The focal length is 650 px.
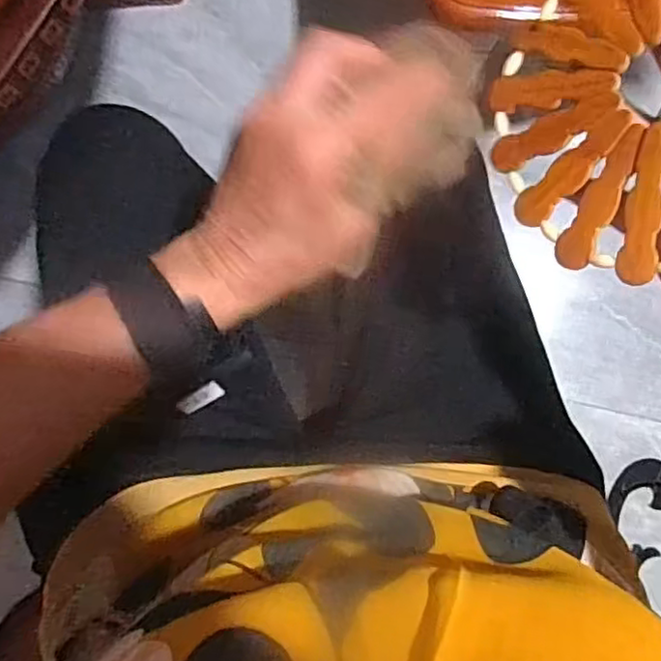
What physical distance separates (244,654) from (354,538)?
91mm

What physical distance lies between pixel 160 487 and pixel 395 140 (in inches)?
9.85

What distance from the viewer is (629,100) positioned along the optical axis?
268 millimetres

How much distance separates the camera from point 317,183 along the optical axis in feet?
1.034

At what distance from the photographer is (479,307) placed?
0.497 metres

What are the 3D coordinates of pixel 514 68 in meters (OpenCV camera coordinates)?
(0.092, -0.130, 0.313)

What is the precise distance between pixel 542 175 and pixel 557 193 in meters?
0.011

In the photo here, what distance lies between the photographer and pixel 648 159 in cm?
26.2

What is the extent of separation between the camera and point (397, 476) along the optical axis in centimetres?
39.0

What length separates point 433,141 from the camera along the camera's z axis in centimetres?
33.3

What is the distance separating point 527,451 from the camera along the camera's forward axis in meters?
0.489

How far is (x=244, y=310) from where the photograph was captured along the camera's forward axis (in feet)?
1.105

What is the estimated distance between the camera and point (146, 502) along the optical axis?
1.358 feet

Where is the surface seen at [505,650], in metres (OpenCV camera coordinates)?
(0.061, 0.111, 0.219)

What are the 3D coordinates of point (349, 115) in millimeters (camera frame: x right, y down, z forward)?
(11, -103, 317)

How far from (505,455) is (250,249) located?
27.7 centimetres

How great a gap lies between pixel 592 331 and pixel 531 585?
2.666 ft

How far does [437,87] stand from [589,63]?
0.079 metres
